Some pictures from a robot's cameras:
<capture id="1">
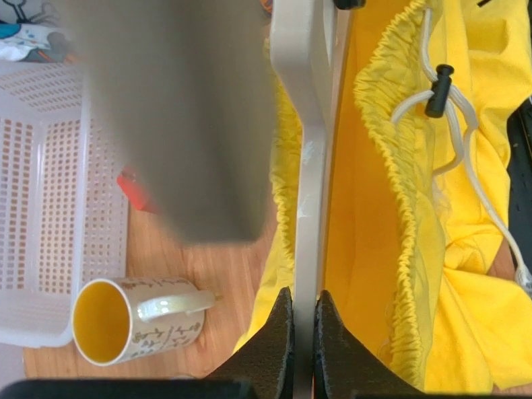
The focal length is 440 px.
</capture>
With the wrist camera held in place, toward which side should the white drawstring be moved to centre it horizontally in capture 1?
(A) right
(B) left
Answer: B
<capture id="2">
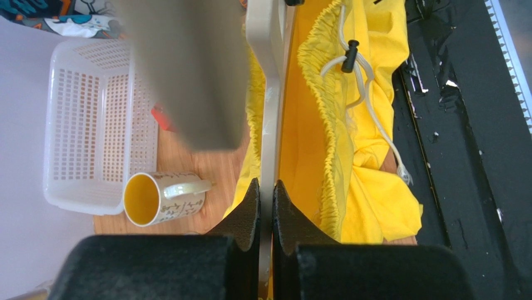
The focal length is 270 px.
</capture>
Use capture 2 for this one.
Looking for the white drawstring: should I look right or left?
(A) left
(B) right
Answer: B
